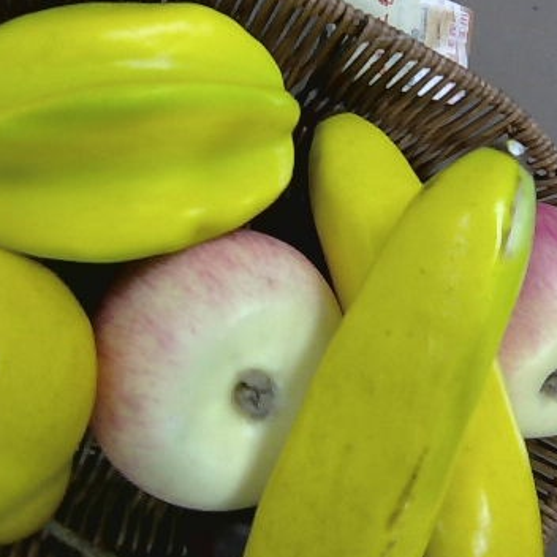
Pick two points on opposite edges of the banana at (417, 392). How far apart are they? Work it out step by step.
Actual span ≈ 3.7 cm
Opposite edges: (325, 354), (470, 414)
Span in the image = √((470 - 325)² + (414 - 354)²) = 157 px
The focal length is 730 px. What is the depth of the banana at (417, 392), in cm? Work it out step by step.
Depth = focal length · actual span / span in the image = 730 · 3.7 / 157 = 17.2 cm
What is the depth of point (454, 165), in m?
0.194
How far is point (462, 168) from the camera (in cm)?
18.9
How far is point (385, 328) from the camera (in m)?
0.175
